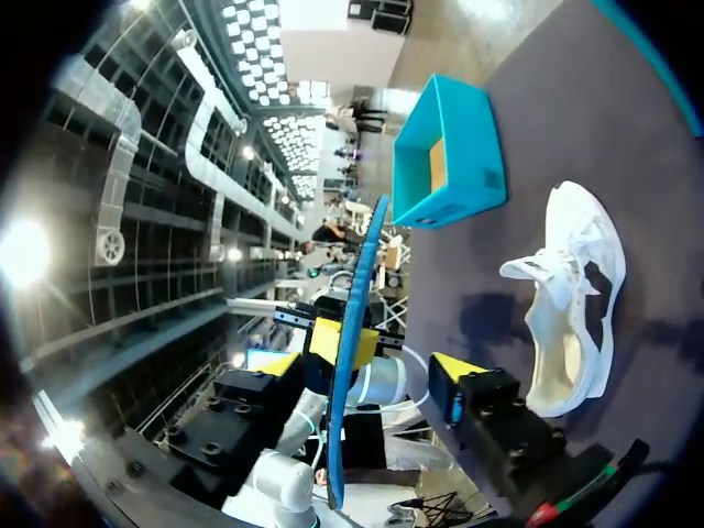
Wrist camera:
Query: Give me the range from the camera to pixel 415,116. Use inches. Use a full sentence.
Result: Pixel 415,116 is at a depth of 20.9 in.
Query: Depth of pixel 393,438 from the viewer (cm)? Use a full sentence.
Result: Pixel 393,438 is at a depth of 111.7 cm.
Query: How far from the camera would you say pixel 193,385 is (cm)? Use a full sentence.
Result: Looking through the camera, pixel 193,385 is about 427.9 cm away.
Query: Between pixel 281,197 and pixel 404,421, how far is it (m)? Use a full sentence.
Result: A string stretched from pixel 404,421 to pixel 281,197 would measure 7.750 m.
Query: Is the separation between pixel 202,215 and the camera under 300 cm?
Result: No
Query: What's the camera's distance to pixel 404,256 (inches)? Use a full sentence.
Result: Looking through the camera, pixel 404,256 is about 97.1 in away.
